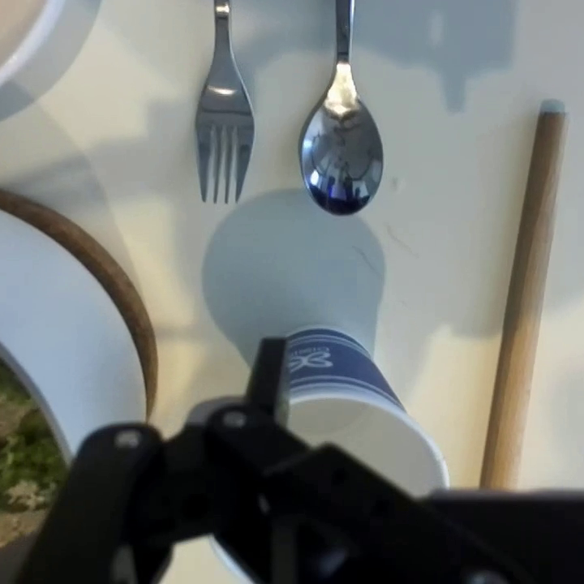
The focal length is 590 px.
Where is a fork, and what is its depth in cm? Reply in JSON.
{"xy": [224, 122], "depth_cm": 28.0}
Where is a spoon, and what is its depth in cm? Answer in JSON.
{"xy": [340, 148], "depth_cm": 27.3}
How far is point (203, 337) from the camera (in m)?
0.313
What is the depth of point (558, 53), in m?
0.283
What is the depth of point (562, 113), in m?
0.289
